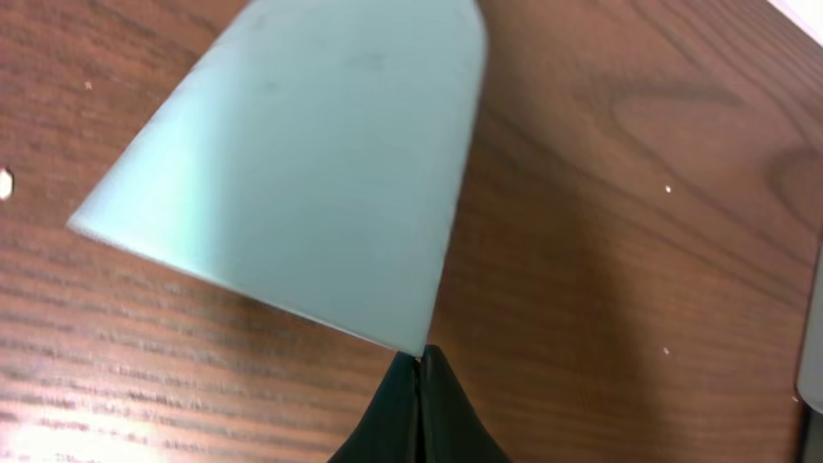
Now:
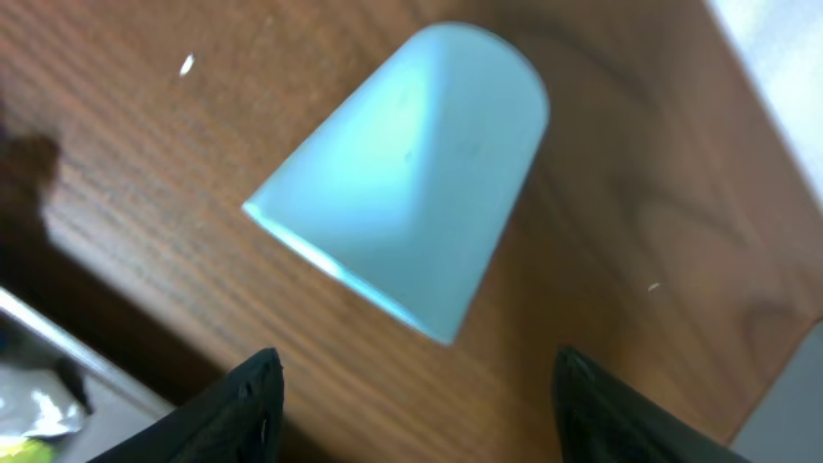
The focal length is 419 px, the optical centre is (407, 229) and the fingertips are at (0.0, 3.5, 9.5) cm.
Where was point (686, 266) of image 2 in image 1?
[690, 152]
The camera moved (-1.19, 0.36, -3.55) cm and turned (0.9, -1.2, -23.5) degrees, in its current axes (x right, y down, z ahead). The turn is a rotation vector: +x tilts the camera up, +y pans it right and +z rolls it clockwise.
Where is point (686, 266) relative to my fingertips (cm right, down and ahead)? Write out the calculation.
Match in image 1: (690, 152)
Lens distortion: small
Without the rotation = (690, 152) rotated by (-0.9, 1.2, 23.5) degrees = (709, 280)
Shift in x = 709 − 686 = 23 px
Pixels from centre = 709 − 407 = 302 px
Depth = (focal length × move right − pixels from centre × move ahead) / shift = (419 × (-1.19) − 302 × (-3.55)) / 23 = (-498.61 − (-1072.1)) / 23 = 573.49 / 23 = 24.9 cm
Right of the camera ≈ 16.8 cm
Down from the camera ≈ 2.2 cm
Offset = (right, down, depth) − fingertips = (16.8, 2.2, 24.9) − (0.0, 3.5, 9.5) = (16.8, -1.3, 15.4) cm
Between the fingers? no
